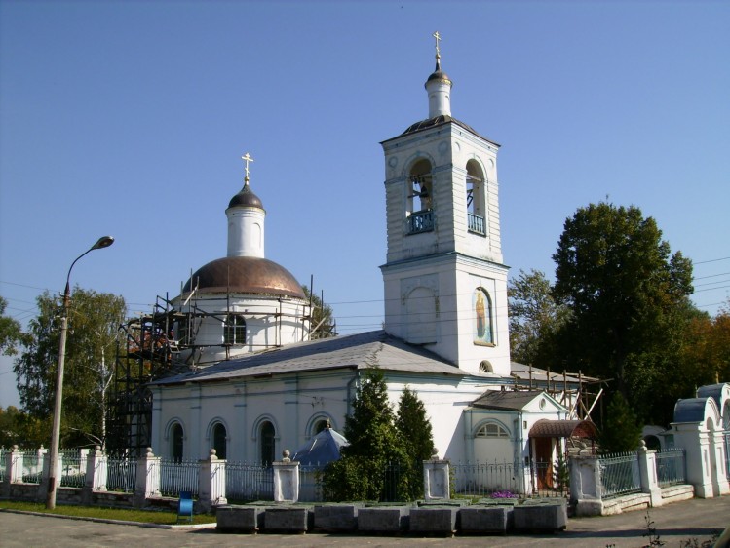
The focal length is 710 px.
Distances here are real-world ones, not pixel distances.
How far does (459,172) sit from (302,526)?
15049mm

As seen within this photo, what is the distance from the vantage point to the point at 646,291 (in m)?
35.1

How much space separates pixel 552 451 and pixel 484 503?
9003 mm

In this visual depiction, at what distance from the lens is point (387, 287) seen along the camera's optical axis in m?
27.0

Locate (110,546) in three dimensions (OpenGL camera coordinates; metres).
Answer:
(-5.10, -5.46, -14.13)

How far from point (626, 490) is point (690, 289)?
2126 centimetres

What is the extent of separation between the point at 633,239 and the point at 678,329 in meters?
5.05

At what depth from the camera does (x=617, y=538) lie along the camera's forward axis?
43.4 ft

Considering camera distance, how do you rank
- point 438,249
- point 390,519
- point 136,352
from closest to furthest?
point 390,519 < point 438,249 < point 136,352

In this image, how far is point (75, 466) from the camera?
23665 mm

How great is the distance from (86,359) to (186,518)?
2595 cm

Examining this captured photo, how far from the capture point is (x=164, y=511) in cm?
1932

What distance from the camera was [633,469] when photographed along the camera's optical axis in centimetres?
1807

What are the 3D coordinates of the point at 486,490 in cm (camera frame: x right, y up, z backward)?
(388, -690, -2246)

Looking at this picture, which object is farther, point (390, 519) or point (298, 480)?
point (298, 480)

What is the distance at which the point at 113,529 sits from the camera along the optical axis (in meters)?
16.7

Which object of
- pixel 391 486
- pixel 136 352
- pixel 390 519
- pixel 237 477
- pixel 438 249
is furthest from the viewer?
pixel 136 352

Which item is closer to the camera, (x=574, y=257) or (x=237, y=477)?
(x=237, y=477)

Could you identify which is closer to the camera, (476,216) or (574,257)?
(476,216)

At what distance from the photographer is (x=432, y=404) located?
75.9 feet

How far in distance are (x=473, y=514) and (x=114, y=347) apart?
31587mm

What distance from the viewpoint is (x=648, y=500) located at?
705 inches

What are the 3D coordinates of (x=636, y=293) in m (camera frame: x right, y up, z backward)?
(13.45, -0.99, -34.92)
